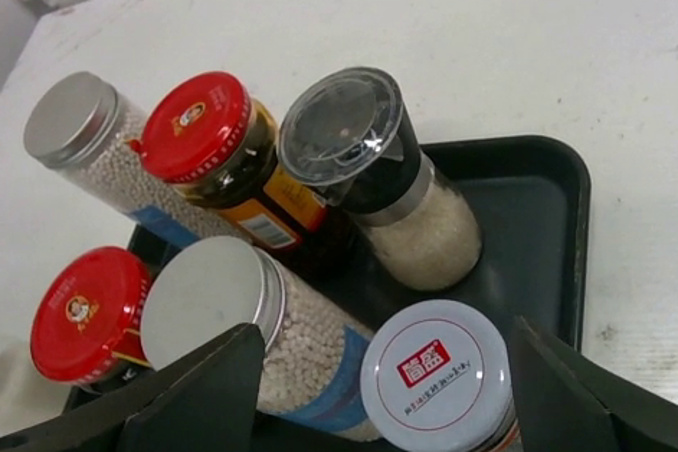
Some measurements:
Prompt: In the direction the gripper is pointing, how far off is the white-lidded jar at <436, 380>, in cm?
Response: 2.4 centimetres more.

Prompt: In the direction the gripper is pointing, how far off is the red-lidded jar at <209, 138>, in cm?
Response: 13.9 centimetres more.

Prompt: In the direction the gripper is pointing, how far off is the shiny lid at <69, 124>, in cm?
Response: 17.1 centimetres more.

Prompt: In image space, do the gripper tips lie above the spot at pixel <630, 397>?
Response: Yes.

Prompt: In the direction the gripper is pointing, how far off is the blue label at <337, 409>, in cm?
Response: 3.2 centimetres more.

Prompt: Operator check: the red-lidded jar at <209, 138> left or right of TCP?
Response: Left, that's it.

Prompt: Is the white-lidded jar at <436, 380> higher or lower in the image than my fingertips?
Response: The white-lidded jar at <436, 380> is lower in the image.

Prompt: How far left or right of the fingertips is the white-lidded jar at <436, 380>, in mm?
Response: Looks like 18 millimetres right.

